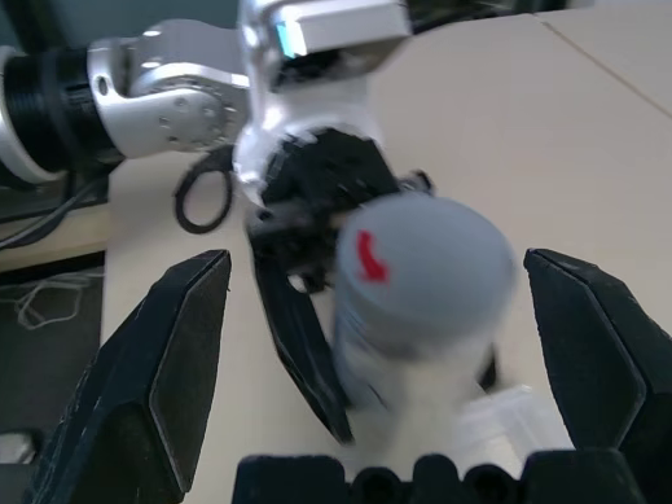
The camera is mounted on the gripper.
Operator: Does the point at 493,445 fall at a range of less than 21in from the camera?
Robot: yes
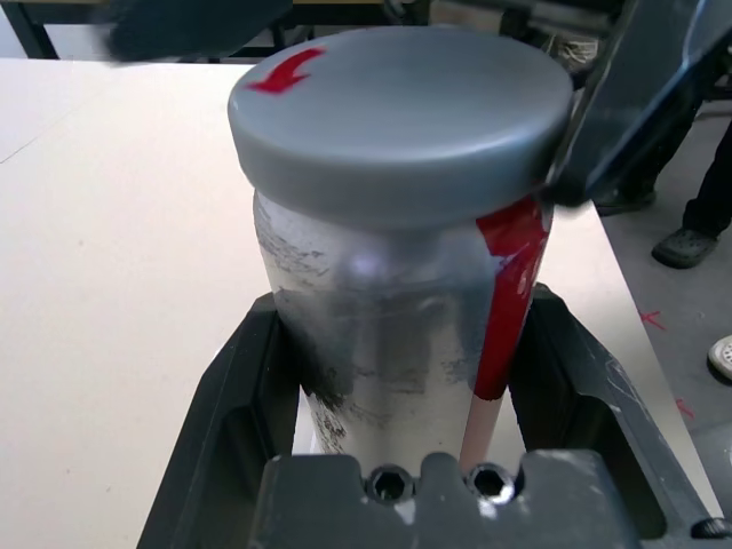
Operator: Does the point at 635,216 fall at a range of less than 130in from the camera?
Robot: yes
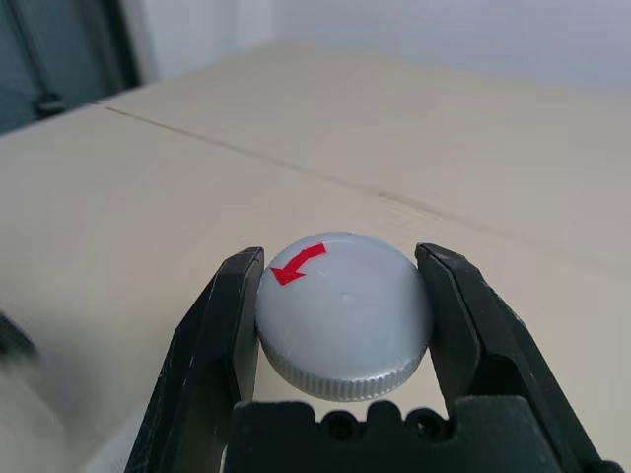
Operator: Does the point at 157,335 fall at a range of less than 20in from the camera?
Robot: yes
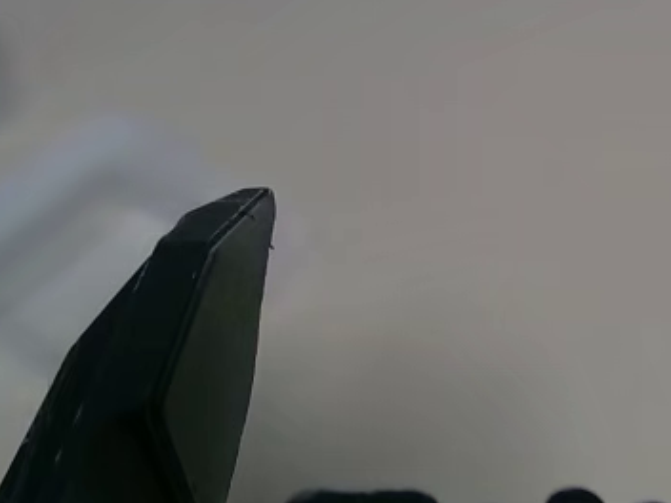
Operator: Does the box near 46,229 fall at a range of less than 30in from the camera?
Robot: yes
